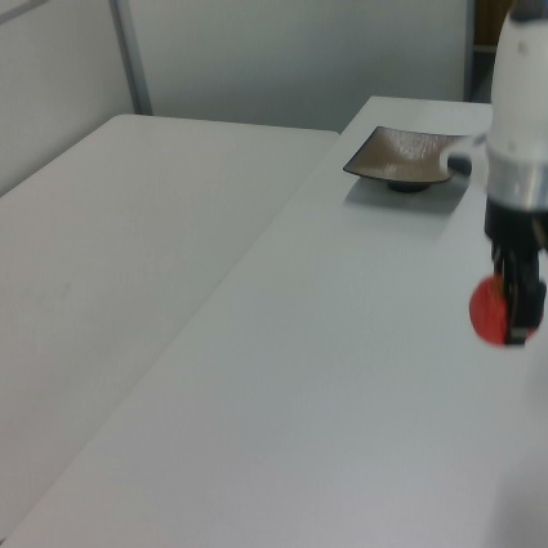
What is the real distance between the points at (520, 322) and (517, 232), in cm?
9.4
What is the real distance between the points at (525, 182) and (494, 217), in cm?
5.9
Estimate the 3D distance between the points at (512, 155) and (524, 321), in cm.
17.4
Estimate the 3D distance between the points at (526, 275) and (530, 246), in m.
0.028
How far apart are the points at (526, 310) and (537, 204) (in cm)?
10.8
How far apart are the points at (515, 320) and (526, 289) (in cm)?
4.0
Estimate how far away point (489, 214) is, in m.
0.764
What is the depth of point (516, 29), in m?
0.637
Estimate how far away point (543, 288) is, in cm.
75.0
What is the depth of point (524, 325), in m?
0.782
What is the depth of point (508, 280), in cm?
79.2
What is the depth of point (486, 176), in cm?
73.1
